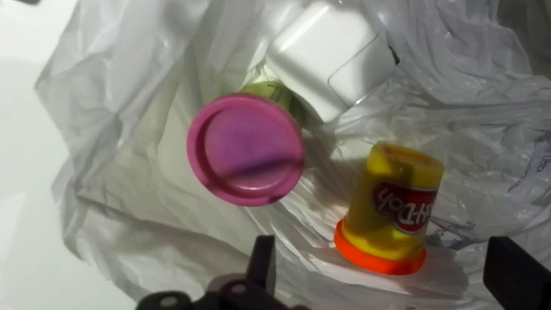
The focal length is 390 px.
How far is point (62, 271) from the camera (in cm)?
28.8
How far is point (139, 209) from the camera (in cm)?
15.2
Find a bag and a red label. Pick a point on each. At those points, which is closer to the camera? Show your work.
Bag: at (533, 138), depth ~ 19.4 cm
Red label: at (402, 203), depth ~ 17.4 cm
Compare the depths: 17.4 < 19.4
Closer: red label
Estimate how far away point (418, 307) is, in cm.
21.1
